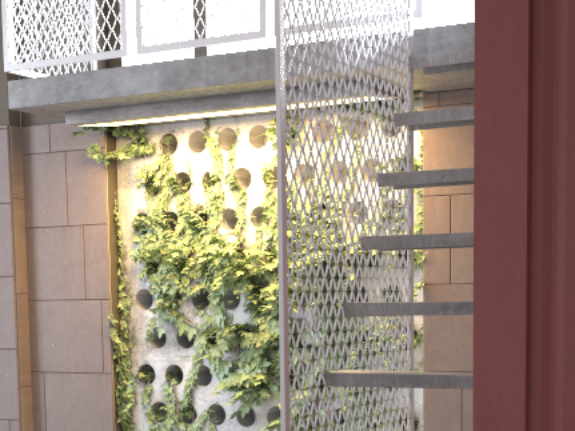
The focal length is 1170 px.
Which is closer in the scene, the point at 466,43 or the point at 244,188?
the point at 466,43

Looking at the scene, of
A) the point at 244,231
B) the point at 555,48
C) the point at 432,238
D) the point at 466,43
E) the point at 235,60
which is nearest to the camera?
the point at 555,48

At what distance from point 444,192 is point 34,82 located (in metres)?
2.52

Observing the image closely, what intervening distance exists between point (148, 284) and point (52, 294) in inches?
28.8

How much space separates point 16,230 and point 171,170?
1.23m

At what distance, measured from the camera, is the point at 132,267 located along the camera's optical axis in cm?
803

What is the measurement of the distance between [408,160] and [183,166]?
2.40m

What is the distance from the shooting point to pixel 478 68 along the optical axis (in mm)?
3505

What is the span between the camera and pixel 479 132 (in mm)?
3489

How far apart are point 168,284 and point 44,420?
4.56 feet

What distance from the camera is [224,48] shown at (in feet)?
25.6

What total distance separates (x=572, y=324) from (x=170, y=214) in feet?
16.0

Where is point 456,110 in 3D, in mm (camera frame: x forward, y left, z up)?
(5528, -777, 469)

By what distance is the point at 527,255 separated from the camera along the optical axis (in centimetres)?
341

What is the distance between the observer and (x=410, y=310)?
4973 mm

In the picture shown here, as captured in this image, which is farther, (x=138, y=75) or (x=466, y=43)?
(x=138, y=75)

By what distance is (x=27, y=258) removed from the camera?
831cm

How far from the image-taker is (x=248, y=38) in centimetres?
651

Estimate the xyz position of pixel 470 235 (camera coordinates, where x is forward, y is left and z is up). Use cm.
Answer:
(506, -78, -9)

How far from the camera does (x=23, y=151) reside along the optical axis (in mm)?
8362

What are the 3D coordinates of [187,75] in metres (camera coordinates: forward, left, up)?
(6.70, 0.55, 0.75)

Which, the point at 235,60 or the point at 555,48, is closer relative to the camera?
the point at 555,48

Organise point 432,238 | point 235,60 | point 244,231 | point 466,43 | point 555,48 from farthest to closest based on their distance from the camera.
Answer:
1. point 244,231
2. point 235,60
3. point 466,43
4. point 432,238
5. point 555,48
